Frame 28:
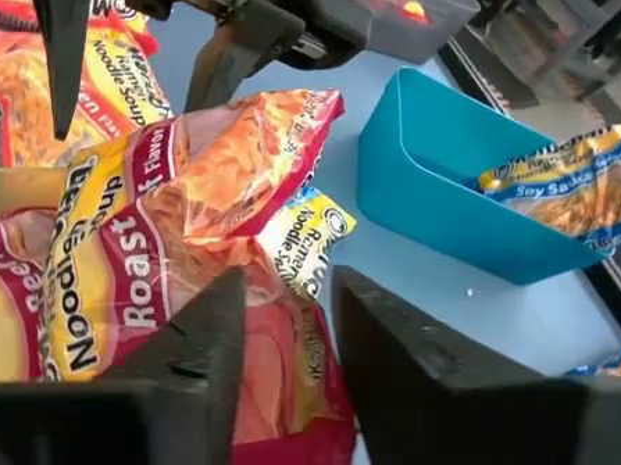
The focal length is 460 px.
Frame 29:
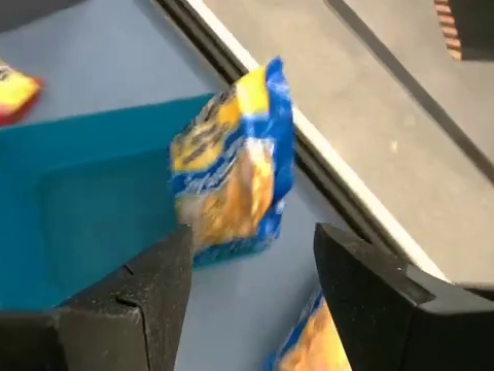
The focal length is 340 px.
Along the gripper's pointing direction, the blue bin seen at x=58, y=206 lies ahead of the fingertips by 156 mm.
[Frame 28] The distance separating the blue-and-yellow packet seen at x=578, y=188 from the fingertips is 325 mm.
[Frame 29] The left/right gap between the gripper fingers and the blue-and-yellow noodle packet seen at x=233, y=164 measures 10 mm left.
